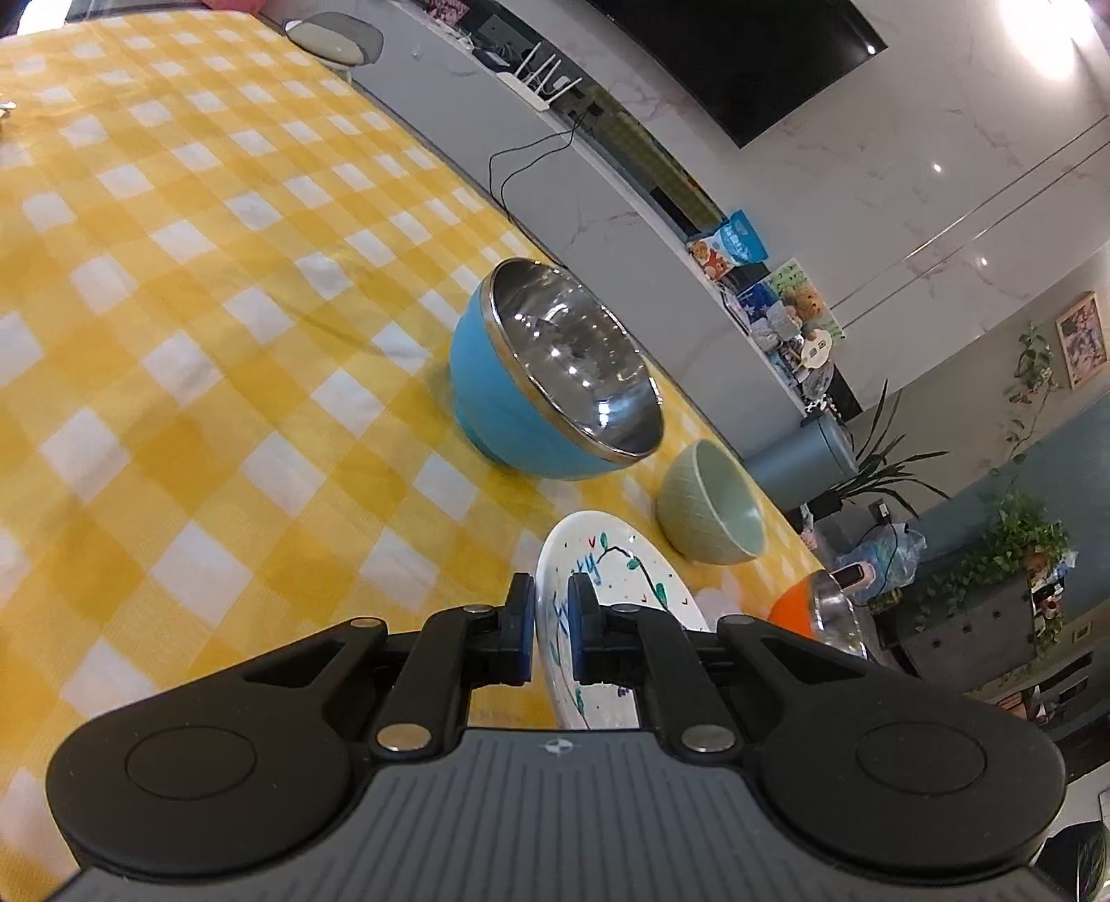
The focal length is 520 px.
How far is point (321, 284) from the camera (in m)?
0.26
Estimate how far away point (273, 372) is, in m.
0.21
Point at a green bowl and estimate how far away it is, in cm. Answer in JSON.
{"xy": [710, 513], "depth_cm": 33.4}
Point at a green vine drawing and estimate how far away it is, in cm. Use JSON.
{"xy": [635, 565], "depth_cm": 19.8}
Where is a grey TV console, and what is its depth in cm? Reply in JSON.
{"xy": [555, 139], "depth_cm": 137.7}
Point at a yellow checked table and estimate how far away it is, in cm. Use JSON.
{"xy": [207, 312], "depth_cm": 19.2}
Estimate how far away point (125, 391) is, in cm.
14.9
